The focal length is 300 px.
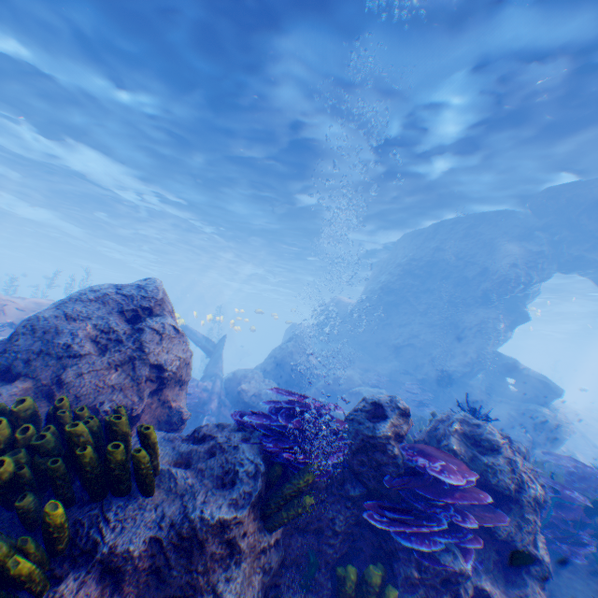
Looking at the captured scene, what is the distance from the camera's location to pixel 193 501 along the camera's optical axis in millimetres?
2658

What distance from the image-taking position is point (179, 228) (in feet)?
85.3

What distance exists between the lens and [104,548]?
7.52ft

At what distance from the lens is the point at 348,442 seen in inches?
144

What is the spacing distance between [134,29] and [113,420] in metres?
11.8

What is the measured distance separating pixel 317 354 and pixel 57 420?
21154 millimetres

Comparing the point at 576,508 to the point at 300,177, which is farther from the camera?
the point at 300,177

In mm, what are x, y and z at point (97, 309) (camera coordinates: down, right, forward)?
(154, -2881, 4277)

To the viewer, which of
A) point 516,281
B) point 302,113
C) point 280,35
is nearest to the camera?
point 280,35

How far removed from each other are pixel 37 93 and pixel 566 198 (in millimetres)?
22879

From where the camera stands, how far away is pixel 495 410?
47.8 feet

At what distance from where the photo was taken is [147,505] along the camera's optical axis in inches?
101

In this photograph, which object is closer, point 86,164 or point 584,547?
point 584,547

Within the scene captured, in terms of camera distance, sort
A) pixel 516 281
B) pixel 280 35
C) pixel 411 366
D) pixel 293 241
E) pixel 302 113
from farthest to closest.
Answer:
pixel 293 241 → pixel 411 366 → pixel 516 281 → pixel 302 113 → pixel 280 35

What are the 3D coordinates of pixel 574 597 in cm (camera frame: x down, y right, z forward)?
(437, 403, 438)

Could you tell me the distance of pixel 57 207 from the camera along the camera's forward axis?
2559 cm

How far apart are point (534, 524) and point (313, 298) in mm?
46046

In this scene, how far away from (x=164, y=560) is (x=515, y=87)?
1323 centimetres

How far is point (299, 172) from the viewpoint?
15094mm

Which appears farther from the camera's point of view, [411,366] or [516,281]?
[411,366]

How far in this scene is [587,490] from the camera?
21.2 feet

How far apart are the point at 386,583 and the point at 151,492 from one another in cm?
277

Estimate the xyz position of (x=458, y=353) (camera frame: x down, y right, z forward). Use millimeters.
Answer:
(2906, 8471, 15898)
